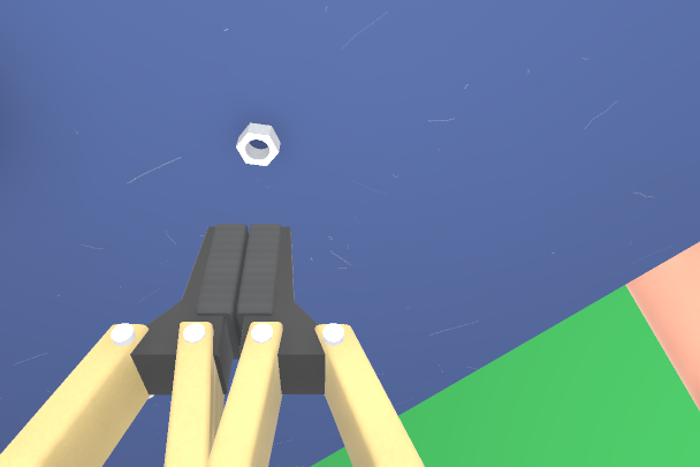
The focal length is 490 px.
hand lined up w/ the point at (390, 4) to within 0.03 m? Return a boolean. false
How much more must the gripper move forward for its fingers to be level with the nut? about 0.05 m
my fingertips and the point at (259, 217), less than 0.1 m apart? Return a boolean. true
is the gripper right of the point at (636, 223)
Return a boolean. false
How much further along its pointing direction must the tool tip go to reach the level of the point at (390, 4)? about 0.05 m
I need the approach-axis distance from the fingertips to the point at (636, 223). about 0.05 m
